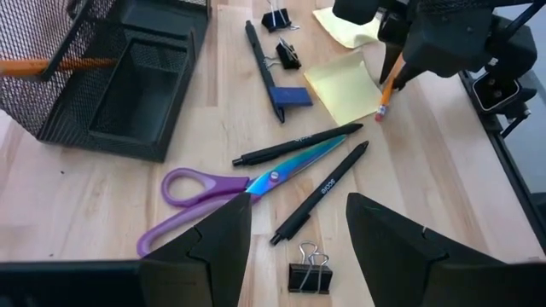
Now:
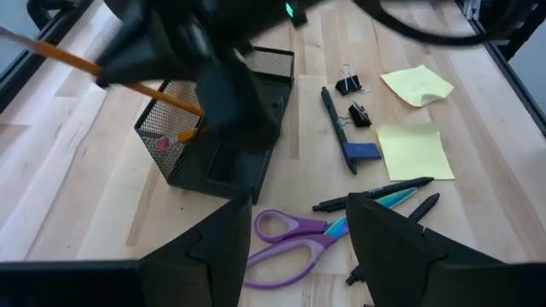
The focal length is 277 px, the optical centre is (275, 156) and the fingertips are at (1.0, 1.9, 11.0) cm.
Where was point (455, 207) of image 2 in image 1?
[384, 156]
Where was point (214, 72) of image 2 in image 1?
out of view
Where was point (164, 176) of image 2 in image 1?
[28, 131]
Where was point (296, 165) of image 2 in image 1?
[213, 113]
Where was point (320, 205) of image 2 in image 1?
[241, 159]
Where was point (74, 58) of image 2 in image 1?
out of view
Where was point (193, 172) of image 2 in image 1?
[72, 124]
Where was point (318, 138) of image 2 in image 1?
[241, 81]
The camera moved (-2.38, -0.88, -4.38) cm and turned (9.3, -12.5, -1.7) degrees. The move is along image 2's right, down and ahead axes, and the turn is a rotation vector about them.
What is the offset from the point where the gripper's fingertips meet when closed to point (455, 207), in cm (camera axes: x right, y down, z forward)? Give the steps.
Match in image 1: (384, 156)
Lens distortion: small
Without the rotation = (384, 156) rotated by (-9.3, 12.5, 1.7) degrees = (463, 209)
Disparity in x = 463 - 455 = 8 px, too small to triangulate
Depth: about 29.8 cm
Right of the camera: about 19.6 cm
Down from the camera: about 5.6 cm
From the fingertips = (right, down, depth) - fingertips = (19.6, 5.6, 29.8) - (1.0, 1.9, 11.0) = (18.6, 3.7, 18.8) cm
Between the fingers? no
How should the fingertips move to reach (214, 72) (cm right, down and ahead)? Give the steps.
Match in image 1: out of view, so can't triangulate
Depth: about 13.9 cm
Right of the camera = (x - centre x) * depth / focal length = (214 - 275) * 13.9 / 277 = -3.1 cm
Down from the camera = (y - centre y) * depth / focal length = (72 - 156) * 13.9 / 277 = -4.2 cm
From the fingertips = (right, down, depth) - fingertips = (-3.1, -4.2, 13.9) - (1.0, 1.9, 11.0) = (-4.1, -6.1, 2.9) cm
Between the fingers? no
